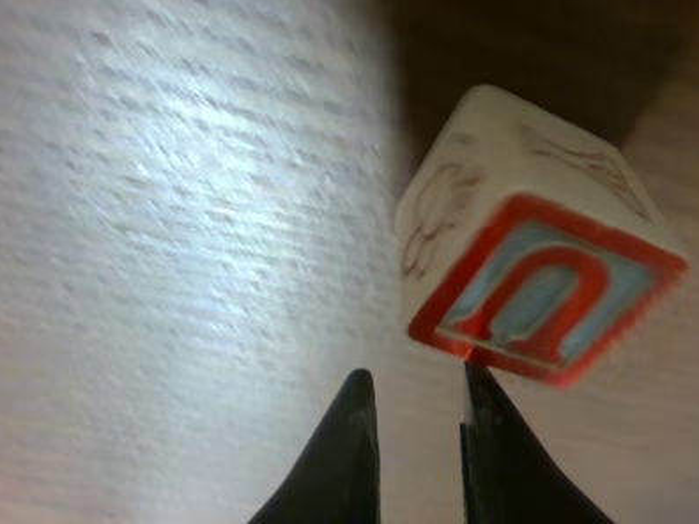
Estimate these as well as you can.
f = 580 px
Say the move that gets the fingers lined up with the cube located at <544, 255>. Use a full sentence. Move 0.018 m to the right and 0.034 m up to align with the cube located at <544, 255>.
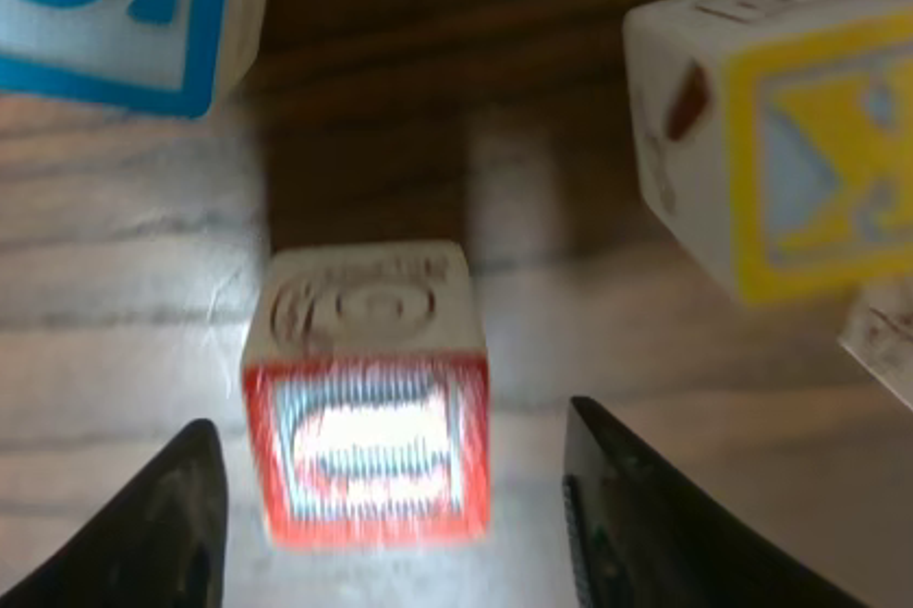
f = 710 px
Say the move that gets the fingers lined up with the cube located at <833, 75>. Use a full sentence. Move 0.046 m to the right and 0.054 m up to align with the cube located at <833, 75>.
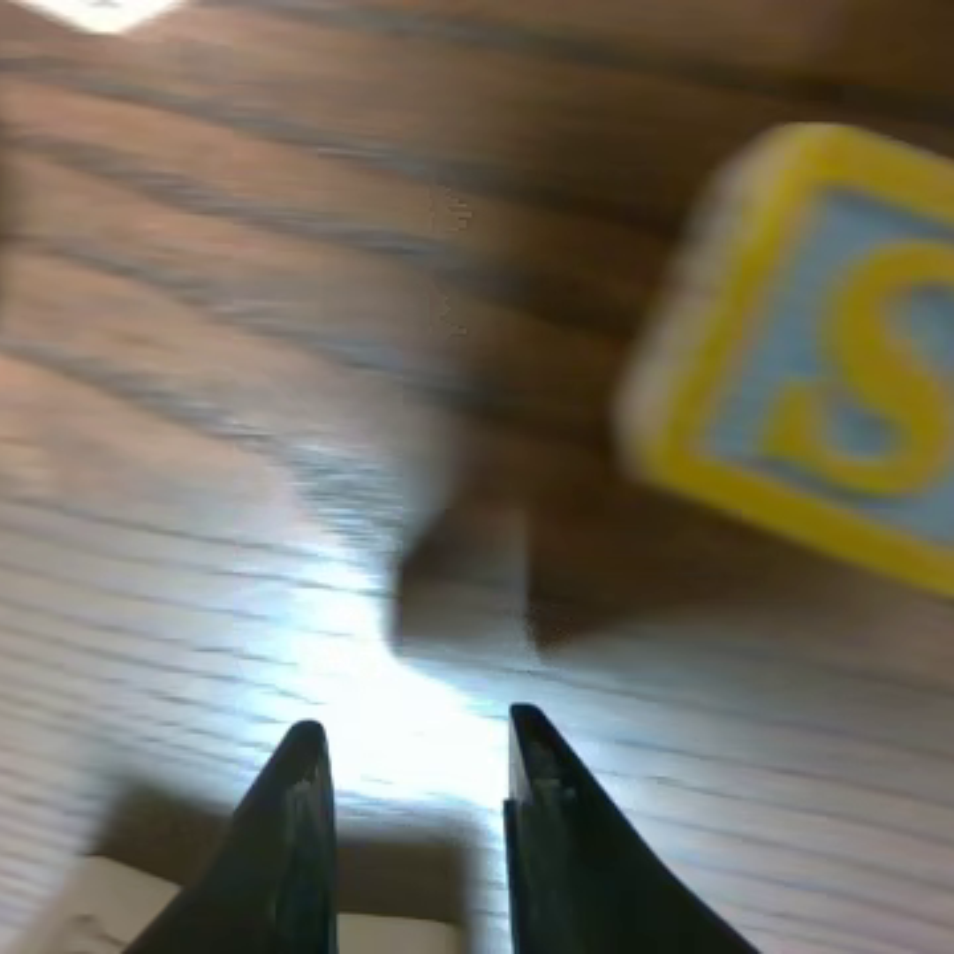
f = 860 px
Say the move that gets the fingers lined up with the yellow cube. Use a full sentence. Move 0.040 m to the right and 0.054 m up to align with the yellow cube.
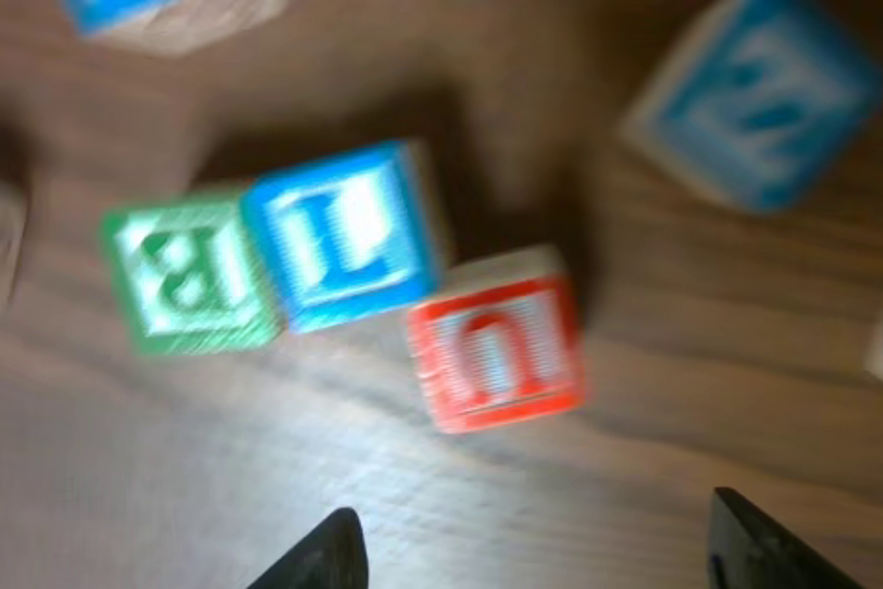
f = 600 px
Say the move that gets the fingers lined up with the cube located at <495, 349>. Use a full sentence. Move 0.005 m to the left and 0.015 m up to align with the cube located at <495, 349>.
